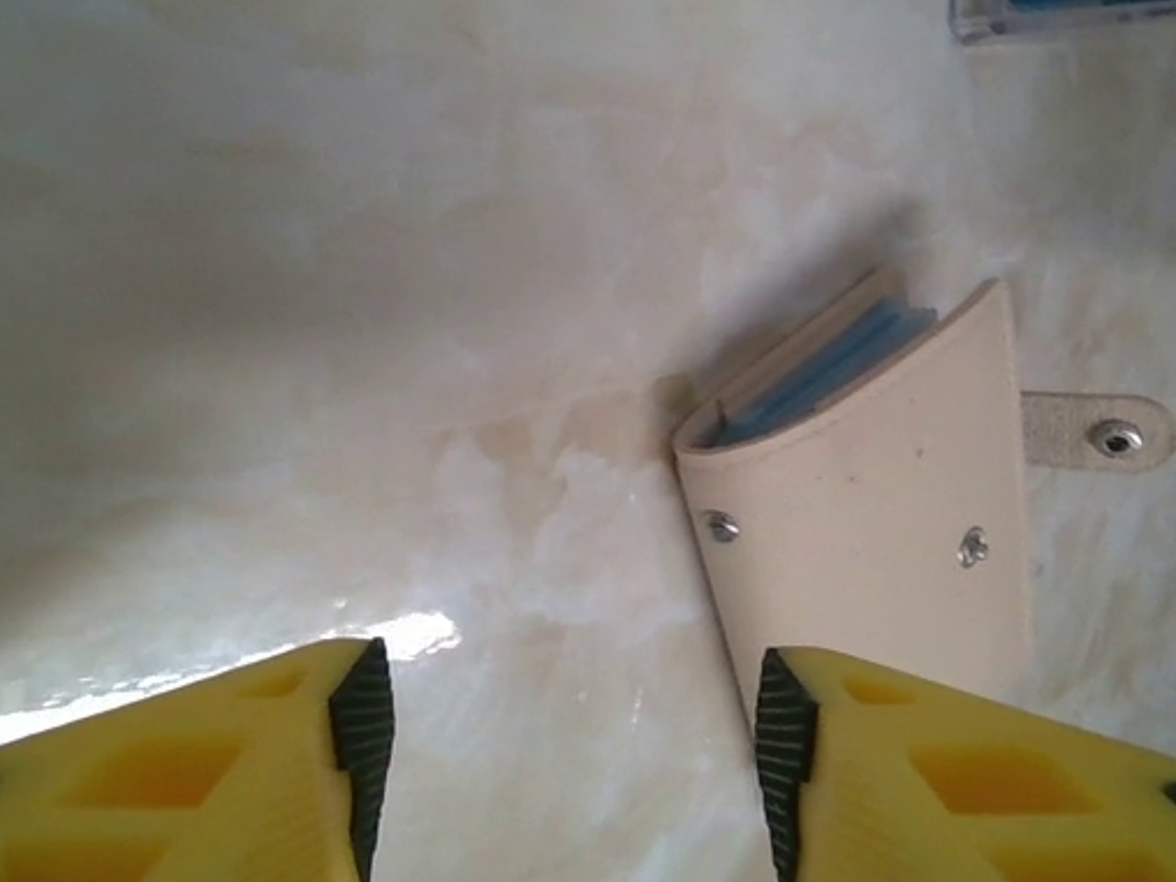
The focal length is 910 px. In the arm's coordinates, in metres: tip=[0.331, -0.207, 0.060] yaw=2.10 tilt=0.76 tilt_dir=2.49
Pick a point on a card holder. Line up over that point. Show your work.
Card holder: pixel (862, 489)
Spot straight below the gripper: (361, 554)
Offset right in the image ≈ 0.087 m
Offset up in the image ≈ -0.003 m
Image right, in the arm's axes = (cos(yaw), sin(yaw)) = (cos(2.10), sin(2.10)) = (-0.505, 0.863)
Image up, in the arm's axes = (-sin(yaw), cos(yaw)) = (-0.863, -0.505)
Move = offset right × image right + offset up × image up = 0.087 × (-0.505, 0.863) + (-0.003) × (-0.863, -0.505) = (-0.041, 0.077) m
New position = tip + move = (0.331, -0.207) + (-0.041, 0.077) = (0.290, -0.130) m
Distance to move = √((-0.041)² + 0.077²) = 0.087 m
Already lined up (within 0.02 m)? 0.087 ≥ 0.02, so no
